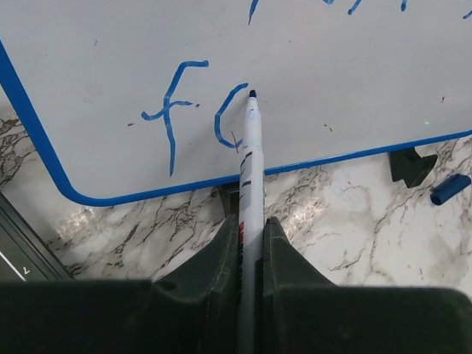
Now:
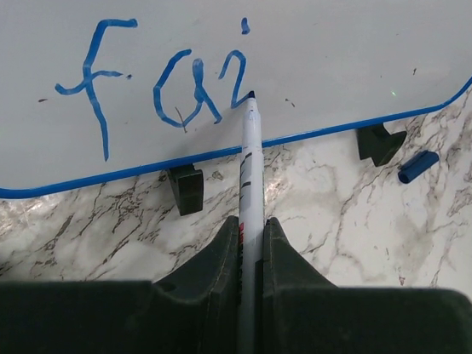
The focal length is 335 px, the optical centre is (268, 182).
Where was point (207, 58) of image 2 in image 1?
[260, 90]
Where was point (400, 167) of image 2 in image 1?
[432, 189]
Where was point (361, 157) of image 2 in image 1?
[394, 179]
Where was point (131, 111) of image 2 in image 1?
[196, 134]
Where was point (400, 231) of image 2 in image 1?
[433, 252]
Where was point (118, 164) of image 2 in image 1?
[178, 180]
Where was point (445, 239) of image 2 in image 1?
out of view
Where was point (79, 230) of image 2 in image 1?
[143, 237]
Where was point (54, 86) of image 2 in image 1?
[141, 113]
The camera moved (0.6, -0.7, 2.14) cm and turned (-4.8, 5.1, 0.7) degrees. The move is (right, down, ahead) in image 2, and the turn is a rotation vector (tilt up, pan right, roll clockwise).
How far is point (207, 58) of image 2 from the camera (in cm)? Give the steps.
Match in image 1: (260, 90)
Lens distortion: small
Without the rotation = (260, 90) rotated by (4.8, -5.1, -0.7) degrees = (228, 59)
Disparity in x = 228 - 207 = 21 px
Pixels from centre = 228 - 268 = -40 px
Depth = (focal length * move right - pixels from centre * move ahead) / disparity = (335 * 0.6 - (-40) * 2.14) / 21 = (201 - (-85.6)) / 21 = 286.6 / 21 = 13.6 cm
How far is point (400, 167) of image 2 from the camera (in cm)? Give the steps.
Match in image 1: (432, 189)
Lens distortion: small
Without the rotation = (432, 189) rotated by (4.8, -5.1, -0.7) degrees = (397, 159)
Disparity in y = 159 - 167 = -8 px, too small to triangulate
Depth ~ 27.9 cm
